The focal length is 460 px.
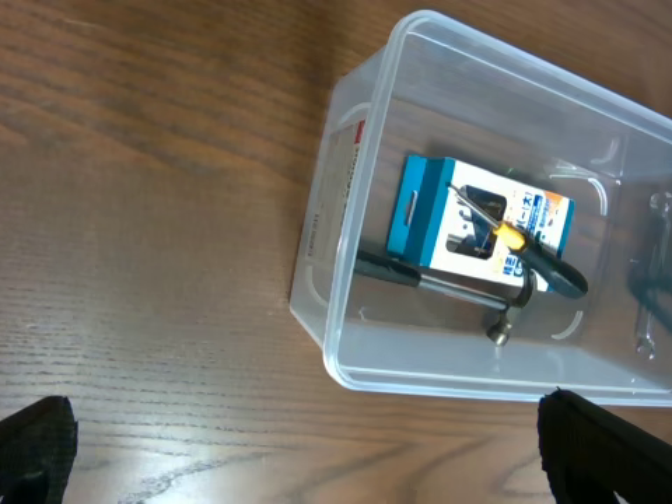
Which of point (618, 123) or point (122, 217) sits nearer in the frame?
point (122, 217)

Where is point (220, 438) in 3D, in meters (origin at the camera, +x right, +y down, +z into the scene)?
(-0.077, 0.124, 0.299)

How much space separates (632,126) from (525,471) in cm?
30.7

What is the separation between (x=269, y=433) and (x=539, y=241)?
0.797 ft

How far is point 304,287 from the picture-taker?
29.9cm

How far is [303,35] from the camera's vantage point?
290mm

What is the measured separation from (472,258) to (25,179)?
282 mm

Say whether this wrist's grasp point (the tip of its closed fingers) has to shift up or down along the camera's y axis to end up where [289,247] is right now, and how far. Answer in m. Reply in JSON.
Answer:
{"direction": "up", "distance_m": 0.037}

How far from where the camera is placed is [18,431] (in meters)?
0.071

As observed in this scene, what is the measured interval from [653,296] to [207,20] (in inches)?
15.60

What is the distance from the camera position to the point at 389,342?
0.981ft

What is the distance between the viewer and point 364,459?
0.346m

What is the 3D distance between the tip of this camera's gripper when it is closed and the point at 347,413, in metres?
0.256

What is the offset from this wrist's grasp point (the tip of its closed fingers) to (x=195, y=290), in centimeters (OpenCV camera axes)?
(-8.4, -1.0, 18.6)

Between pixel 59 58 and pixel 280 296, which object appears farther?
pixel 280 296

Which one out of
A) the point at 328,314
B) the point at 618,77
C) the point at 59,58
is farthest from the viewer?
the point at 618,77

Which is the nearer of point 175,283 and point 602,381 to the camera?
point 175,283

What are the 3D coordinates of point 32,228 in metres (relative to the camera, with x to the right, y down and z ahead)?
(-0.166, -0.013, 0.243)

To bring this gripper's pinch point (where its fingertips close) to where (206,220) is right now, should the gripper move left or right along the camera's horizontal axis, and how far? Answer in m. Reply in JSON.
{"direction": "left", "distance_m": 0.077}

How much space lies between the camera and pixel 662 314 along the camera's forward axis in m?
0.370

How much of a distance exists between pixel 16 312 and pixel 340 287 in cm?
18.3

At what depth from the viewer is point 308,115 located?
297mm

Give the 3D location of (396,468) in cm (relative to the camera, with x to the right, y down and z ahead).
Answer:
(4.8, 17.1, 36.0)

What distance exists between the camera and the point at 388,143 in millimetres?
322

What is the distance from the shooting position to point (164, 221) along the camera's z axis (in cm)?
26.9

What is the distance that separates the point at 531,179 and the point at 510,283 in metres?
0.096

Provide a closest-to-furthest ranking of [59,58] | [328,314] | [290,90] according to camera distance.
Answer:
1. [328,314]
2. [59,58]
3. [290,90]
